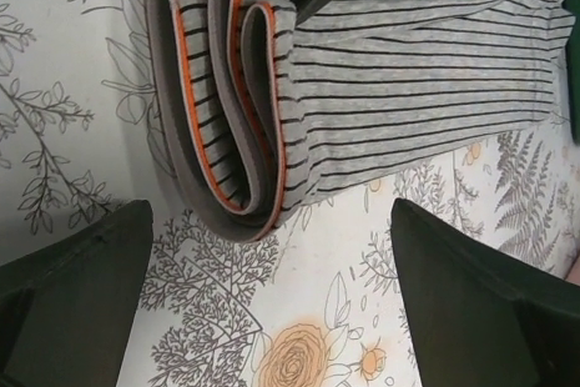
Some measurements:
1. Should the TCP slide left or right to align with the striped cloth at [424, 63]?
Going by the photo, right.
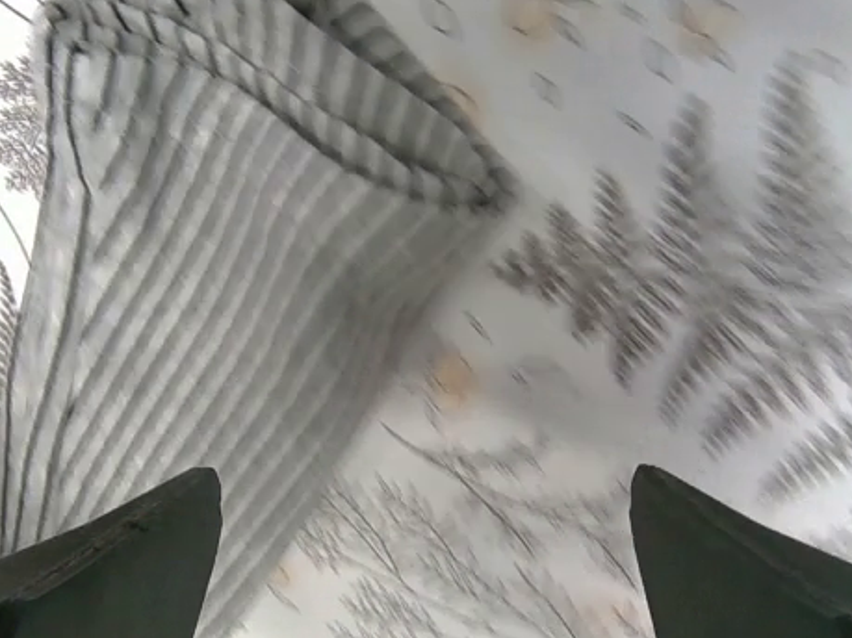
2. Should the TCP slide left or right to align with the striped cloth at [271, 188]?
Going by the photo, left.
